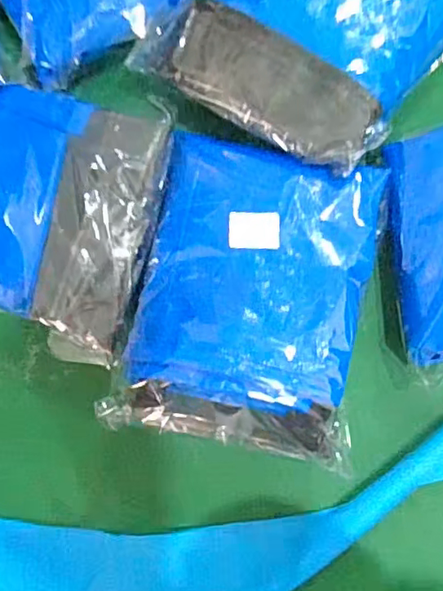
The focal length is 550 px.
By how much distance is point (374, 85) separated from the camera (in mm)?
466

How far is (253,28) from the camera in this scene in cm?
47.2

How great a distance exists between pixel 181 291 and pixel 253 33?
21.0cm

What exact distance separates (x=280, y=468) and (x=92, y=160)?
0.314 meters

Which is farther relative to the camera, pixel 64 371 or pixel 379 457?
pixel 64 371

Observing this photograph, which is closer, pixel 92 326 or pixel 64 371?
pixel 92 326

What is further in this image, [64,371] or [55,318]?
[64,371]

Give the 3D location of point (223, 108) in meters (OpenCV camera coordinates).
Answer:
(0.002, -0.149, 0.484)

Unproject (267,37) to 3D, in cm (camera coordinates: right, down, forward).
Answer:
(3.6, -19.7, 46.8)

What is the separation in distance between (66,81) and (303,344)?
12.49 inches

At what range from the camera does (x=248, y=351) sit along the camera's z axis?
0.417 m

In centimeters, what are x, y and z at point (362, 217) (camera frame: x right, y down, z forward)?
(11.4, -5.9, 45.9)

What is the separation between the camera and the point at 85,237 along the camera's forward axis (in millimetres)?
478

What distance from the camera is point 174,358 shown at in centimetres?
43.0

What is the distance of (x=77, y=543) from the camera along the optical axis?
19.93 inches

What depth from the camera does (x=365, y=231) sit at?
1.496 feet

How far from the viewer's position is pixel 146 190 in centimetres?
48.9

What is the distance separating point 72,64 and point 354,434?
416mm

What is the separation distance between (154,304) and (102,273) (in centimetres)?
6.2

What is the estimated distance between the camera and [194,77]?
1.599ft

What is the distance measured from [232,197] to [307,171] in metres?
0.065
